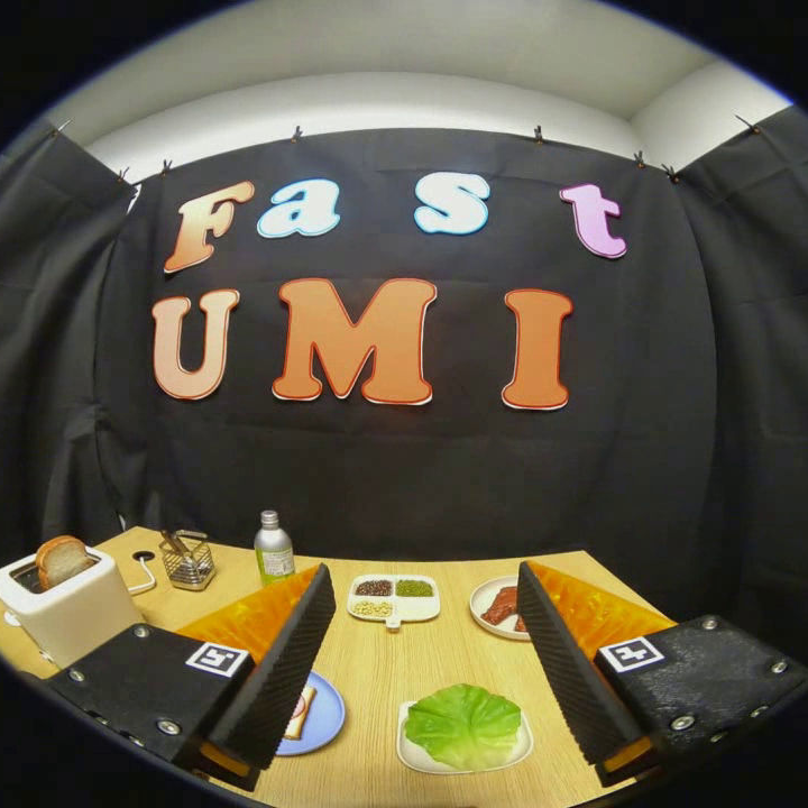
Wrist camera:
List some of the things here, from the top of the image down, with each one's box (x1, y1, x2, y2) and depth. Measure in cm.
1. blue letter: [414, 172, 490, 235], 76.2 cm
2. blue letter: [257, 178, 340, 238], 76.3 cm
3. orange letter: [165, 181, 255, 274], 77.0 cm
4. purple letter: [560, 184, 626, 259], 76.4 cm
5. orange letter: [273, 278, 437, 405], 77.7 cm
6. orange letter: [502, 290, 573, 411], 79.0 cm
7. orange letter: [152, 290, 239, 400], 78.1 cm
8. green bottle: [255, 511, 295, 586], 51.3 cm
9. metal wire basket: [159, 530, 215, 591], 51.4 cm
10. white divided tray: [347, 573, 440, 631], 53.6 cm

